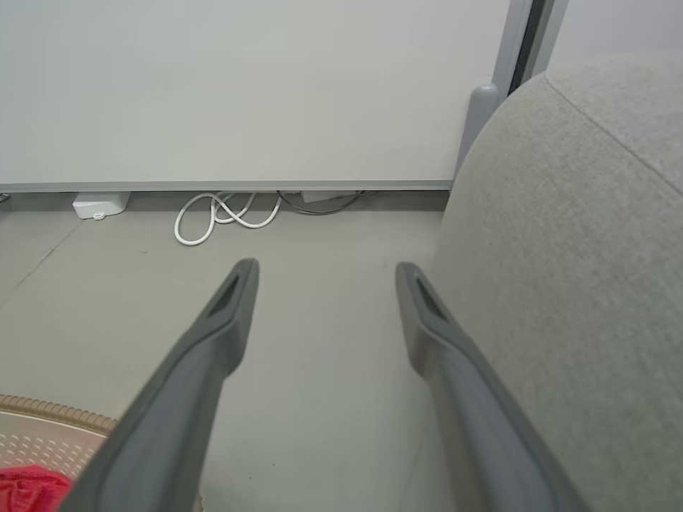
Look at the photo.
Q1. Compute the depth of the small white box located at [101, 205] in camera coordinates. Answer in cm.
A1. about 68.1 centimetres

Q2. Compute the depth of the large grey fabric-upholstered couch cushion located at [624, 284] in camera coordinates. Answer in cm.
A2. about 12.6 centimetres

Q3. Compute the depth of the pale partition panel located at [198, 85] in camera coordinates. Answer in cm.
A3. about 51.9 centimetres

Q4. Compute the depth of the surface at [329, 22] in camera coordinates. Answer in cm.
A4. about 46.1 centimetres

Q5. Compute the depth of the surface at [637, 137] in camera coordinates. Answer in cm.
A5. about 15.6 centimetres

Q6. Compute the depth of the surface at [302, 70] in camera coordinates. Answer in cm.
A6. about 50.4 centimetres

